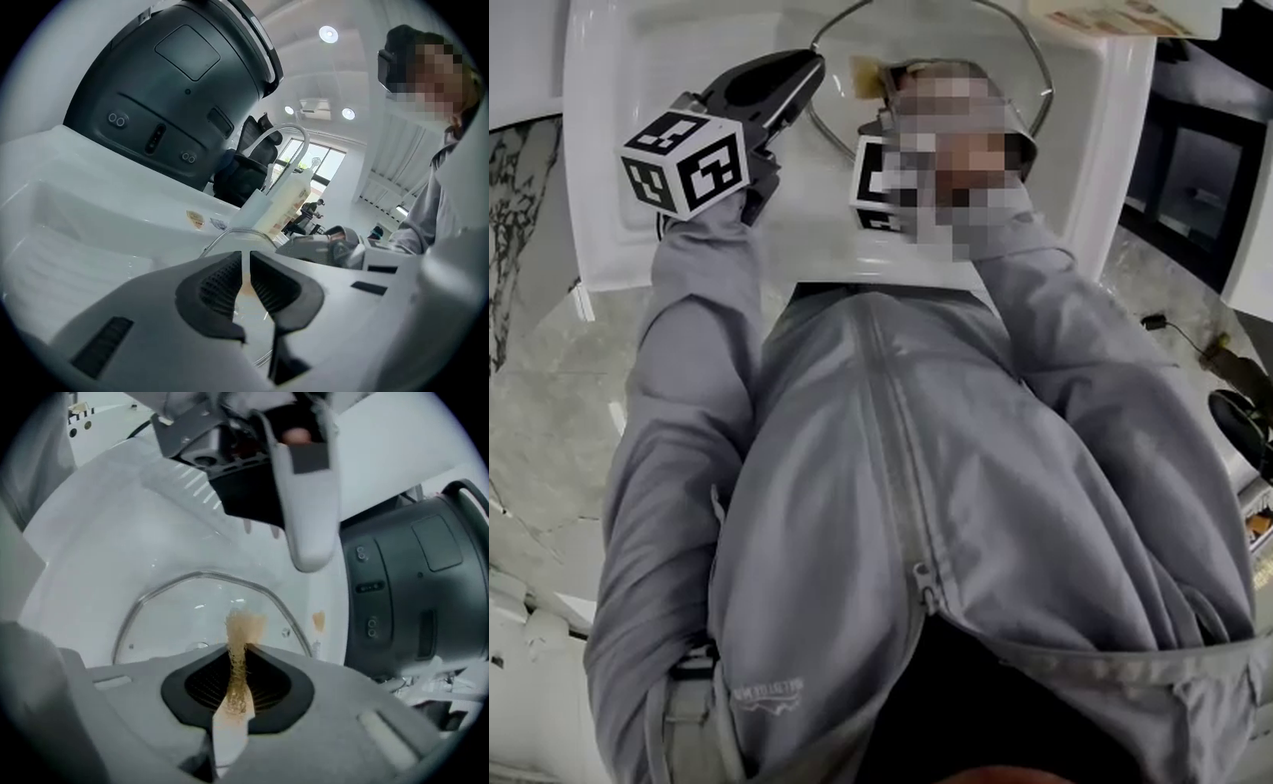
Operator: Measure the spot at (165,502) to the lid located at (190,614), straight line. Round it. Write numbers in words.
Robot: Twenty-two centimetres.
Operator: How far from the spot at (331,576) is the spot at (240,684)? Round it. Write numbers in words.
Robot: Twenty-five centimetres.
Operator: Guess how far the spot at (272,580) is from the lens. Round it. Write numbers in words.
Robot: Twenty-four centimetres.
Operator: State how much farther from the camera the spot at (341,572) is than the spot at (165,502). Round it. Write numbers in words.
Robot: Seven centimetres.
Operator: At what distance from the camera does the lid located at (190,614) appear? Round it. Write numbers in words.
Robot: Twenty-three centimetres.
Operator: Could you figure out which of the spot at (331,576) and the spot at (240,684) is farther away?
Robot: The spot at (331,576).
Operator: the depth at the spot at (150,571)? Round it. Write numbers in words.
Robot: Eighteen centimetres.
